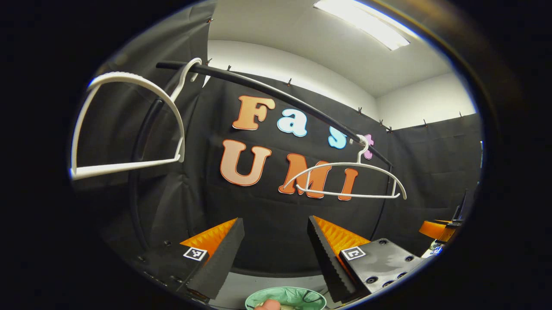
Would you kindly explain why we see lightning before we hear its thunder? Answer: Light travels through air much faster than sound does.
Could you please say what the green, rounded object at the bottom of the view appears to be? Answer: A green dish or bowl
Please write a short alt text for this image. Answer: Fisheye view of a gripper facing two white hangers on a dark rod, with colourful letters on a black curtain behind.
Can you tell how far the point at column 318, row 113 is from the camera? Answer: 0.261 m, roughly.
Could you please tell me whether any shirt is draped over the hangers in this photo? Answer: No, they're empty.
